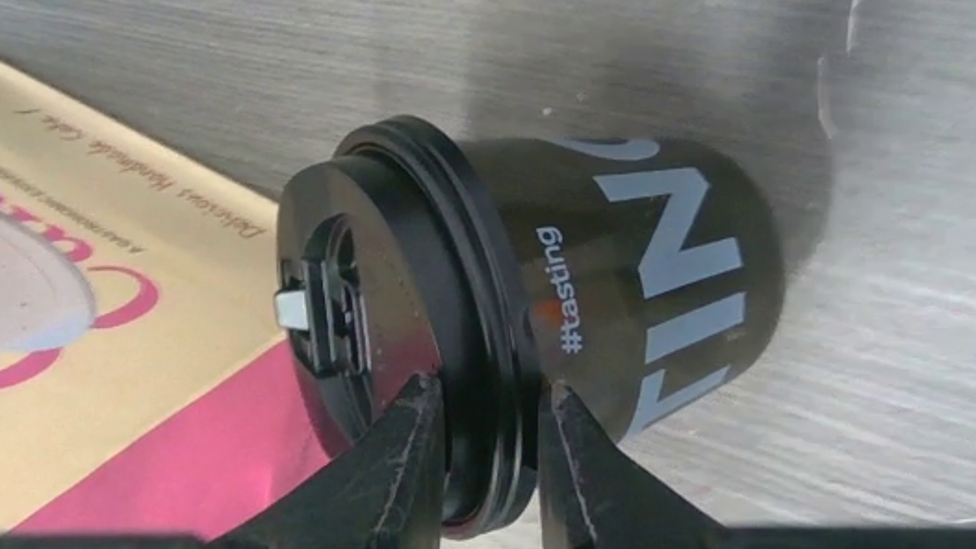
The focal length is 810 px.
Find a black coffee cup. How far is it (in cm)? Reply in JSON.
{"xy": [505, 264], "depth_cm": 14.2}
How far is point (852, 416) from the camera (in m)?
0.233
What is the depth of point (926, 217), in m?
0.202
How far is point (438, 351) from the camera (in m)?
0.142
